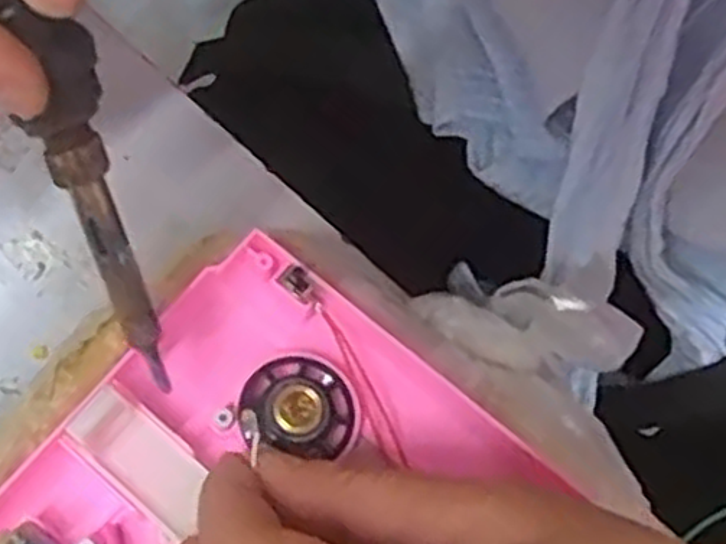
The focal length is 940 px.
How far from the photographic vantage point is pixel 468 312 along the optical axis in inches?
10.28

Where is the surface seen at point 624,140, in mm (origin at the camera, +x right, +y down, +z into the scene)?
(65, -34, 256)

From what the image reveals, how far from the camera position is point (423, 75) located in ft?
1.165

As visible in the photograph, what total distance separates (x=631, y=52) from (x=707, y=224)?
0.218 ft

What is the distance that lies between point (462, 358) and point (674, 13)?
9.4 cm

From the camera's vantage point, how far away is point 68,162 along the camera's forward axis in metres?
0.184

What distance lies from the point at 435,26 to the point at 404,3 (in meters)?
0.021

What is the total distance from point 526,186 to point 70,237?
156mm

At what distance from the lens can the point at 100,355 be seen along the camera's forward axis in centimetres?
22.9

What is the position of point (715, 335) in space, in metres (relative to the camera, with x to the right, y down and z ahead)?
(0.113, 0.020, 0.337)

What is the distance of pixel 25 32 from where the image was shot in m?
0.170

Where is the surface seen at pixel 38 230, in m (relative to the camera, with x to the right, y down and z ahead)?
(-0.101, -0.013, 0.280)

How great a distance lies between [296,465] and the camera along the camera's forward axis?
8.18 inches

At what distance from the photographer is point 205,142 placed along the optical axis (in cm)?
30.1

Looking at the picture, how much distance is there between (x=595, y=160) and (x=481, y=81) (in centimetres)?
8.4

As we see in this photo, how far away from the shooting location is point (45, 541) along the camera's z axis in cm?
20.8

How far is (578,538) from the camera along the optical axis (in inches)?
6.95
